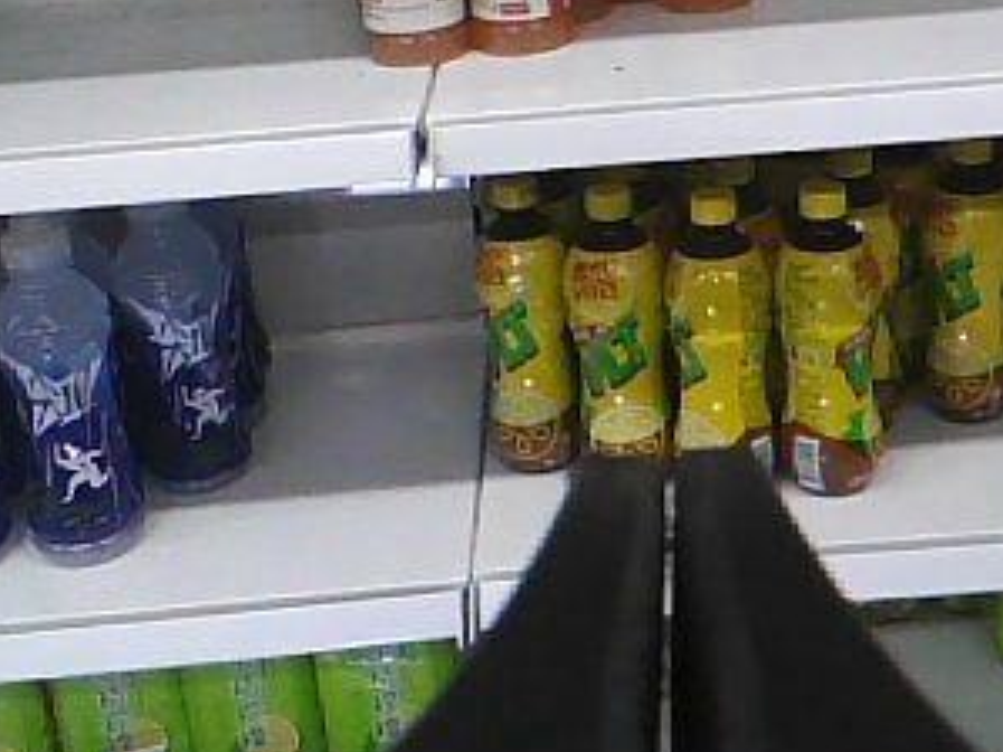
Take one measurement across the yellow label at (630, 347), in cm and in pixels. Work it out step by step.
Physical span ≈ 5.6 cm
Opposite edges: (575, 351), (662, 346)
Span in the image = √((662 - 575)² + (351 - 346)²) = 87 px
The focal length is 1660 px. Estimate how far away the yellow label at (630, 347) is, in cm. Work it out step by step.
Distance from the camera = focal length · physical span / span in the image = 1660 · 5.6 / 87 = 106.9 cm
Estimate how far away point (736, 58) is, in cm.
98.2
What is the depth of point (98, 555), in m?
1.063
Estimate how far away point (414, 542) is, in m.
1.062
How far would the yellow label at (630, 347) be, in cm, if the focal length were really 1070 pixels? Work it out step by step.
Distance from the camera = focal length · physical span / span in the image = 1070 · 5.6 / 87 = 68.9 cm
